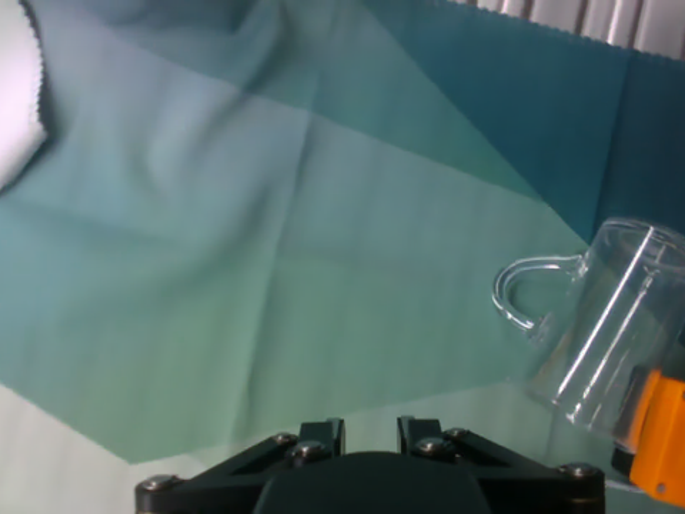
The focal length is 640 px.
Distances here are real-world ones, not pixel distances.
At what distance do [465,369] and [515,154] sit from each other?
156 millimetres

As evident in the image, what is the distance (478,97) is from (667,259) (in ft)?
0.550

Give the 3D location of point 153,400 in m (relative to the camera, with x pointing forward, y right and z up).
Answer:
(0.455, -0.130, -0.099)

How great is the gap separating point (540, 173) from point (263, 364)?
23.7cm

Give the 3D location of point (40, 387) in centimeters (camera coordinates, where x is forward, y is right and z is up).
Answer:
(45.9, -20.6, -8.9)

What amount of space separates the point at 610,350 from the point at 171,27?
0.372 m

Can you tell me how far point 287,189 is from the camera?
457 millimetres

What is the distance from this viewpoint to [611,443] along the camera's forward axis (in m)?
0.442

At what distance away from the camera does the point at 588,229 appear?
44.7 centimetres

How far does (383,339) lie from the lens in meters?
0.450

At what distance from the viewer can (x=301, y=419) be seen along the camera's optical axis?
0.449m

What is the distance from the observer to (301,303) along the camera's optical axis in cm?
45.4

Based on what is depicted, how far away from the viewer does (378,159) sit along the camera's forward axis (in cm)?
45.6

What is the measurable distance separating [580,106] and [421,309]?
0.184m

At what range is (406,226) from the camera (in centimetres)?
45.3

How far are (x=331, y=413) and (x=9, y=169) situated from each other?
27.8 centimetres

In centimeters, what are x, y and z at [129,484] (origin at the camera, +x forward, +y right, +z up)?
(45.4, -14.5, -15.5)

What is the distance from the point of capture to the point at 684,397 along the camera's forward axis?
38.3 cm
